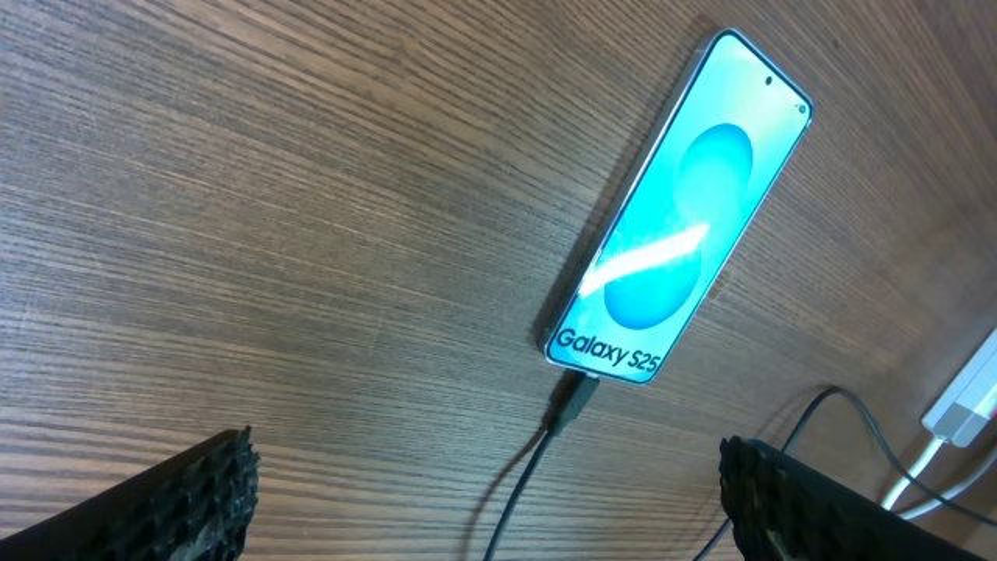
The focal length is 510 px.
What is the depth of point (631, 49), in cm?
17.9
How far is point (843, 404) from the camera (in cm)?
36.5
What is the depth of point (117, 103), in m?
0.127
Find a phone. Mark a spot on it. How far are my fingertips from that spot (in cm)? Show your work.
Where the fingertips would meet: pixel (495, 460), depth ≈ 9.5 cm
Phone: pixel (732, 123), depth ≈ 20.1 cm
Ahead = object depth − fingertip depth = 20.1 − 9.5 = 10.6 cm
Right of the fingertips ≈ 9.4 cm
Down from the fingertips ≈ -9.7 cm
Distance = √(ahead² + right² + down²) = √(10.6² + 9.4² + (-9.7)²) = 17.2 cm
